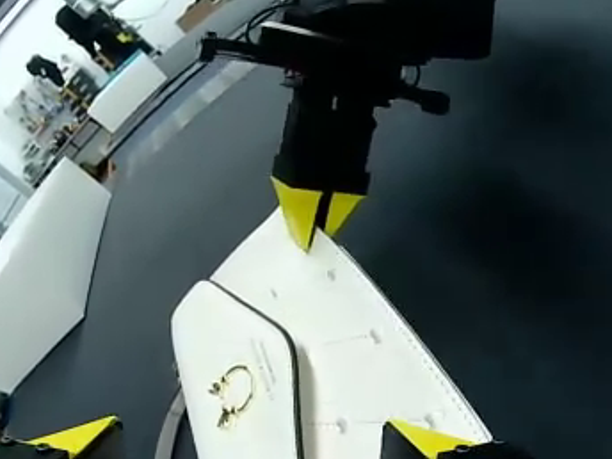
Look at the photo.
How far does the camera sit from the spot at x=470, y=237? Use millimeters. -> 233 millimeters or so.
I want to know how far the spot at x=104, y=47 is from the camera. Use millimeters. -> It's 3683 millimeters away.
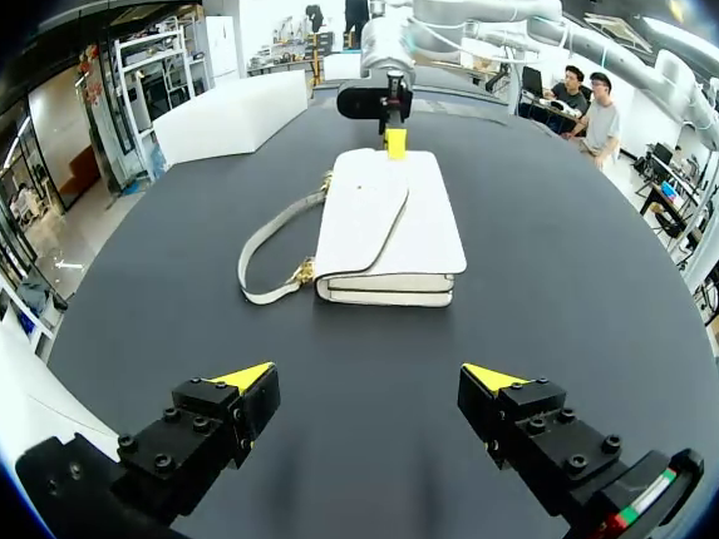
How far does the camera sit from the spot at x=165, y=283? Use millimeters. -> 290 millimeters or so.
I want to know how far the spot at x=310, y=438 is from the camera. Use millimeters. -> It's 180 millimeters away.
